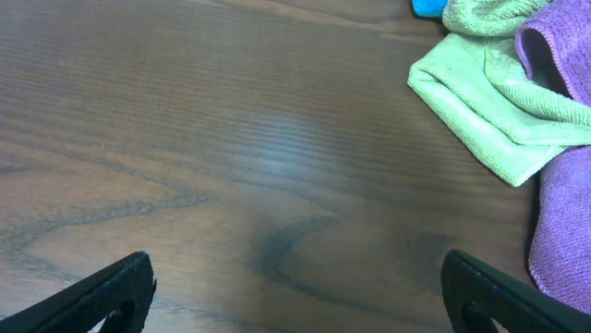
If this photo were printed across a two-page spread, which page would the green cloth @ (515, 121) be on, right or left?
right

The violet cloth @ (552, 38) would linger in the frame longest under a pan in which direction, right or left?
right

